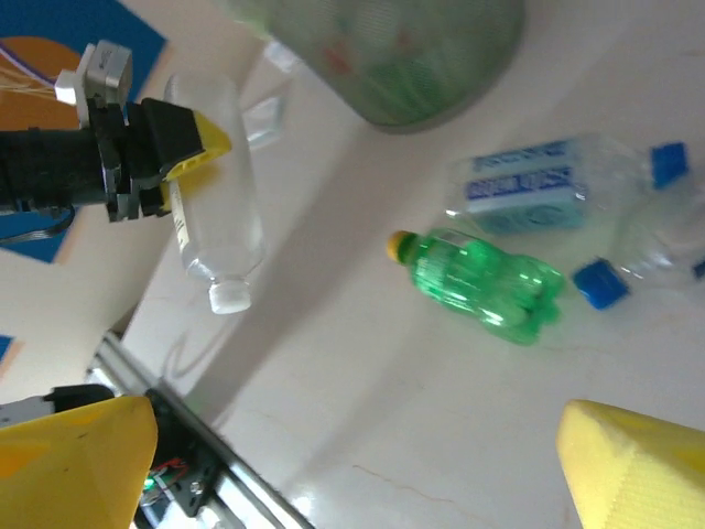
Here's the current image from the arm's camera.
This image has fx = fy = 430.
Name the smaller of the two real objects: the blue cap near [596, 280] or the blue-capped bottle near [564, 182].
The blue cap
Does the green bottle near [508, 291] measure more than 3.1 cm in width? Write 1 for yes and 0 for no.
1
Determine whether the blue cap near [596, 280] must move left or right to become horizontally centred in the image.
Left
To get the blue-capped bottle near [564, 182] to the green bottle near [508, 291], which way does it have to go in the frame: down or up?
Down
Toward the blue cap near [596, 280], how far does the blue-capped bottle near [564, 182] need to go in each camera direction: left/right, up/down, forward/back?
Right by 1.0 cm; down by 6.7 cm; back by 2.1 cm
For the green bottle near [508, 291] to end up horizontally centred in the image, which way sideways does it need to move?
Left
